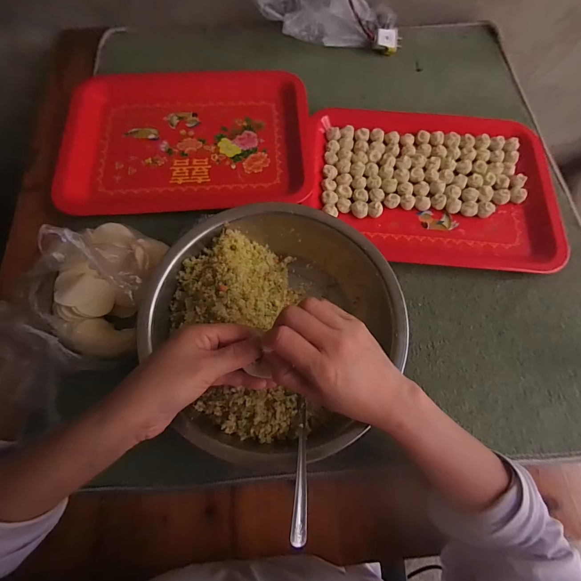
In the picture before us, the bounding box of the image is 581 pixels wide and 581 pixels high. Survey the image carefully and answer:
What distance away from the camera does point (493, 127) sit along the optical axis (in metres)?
0.513

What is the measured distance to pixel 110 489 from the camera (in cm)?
35.1

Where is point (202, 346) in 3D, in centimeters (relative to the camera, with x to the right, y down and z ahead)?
(-7.3, 4.6, 26.5)

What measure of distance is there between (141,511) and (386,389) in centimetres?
30.2

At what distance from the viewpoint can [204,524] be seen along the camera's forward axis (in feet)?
1.143

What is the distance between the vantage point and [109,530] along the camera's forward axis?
34.3 cm

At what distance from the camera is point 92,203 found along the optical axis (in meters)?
0.456

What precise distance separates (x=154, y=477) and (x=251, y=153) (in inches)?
18.16

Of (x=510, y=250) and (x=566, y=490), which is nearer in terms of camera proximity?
(x=566, y=490)

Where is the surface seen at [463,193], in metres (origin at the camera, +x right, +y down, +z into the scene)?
(0.259, -0.145, 0.480)

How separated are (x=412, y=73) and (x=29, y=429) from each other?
2.600 feet

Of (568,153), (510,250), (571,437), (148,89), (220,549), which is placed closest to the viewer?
(220,549)

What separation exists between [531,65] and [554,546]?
0.910 metres

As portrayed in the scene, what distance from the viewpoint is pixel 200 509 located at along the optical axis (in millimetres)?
353

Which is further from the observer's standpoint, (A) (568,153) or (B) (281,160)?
(A) (568,153)

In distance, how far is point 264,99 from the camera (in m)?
0.543

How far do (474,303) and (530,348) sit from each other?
8.5 centimetres

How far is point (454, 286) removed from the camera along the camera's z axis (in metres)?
0.443

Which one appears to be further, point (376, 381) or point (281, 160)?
point (281, 160)

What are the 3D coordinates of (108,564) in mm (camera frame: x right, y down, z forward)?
(-190, 286, 335)

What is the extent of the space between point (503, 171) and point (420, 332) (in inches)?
11.75

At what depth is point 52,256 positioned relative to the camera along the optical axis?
1.224ft

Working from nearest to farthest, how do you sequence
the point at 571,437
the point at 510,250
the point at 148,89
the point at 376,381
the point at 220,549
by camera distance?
the point at 376,381 → the point at 220,549 → the point at 571,437 → the point at 510,250 → the point at 148,89
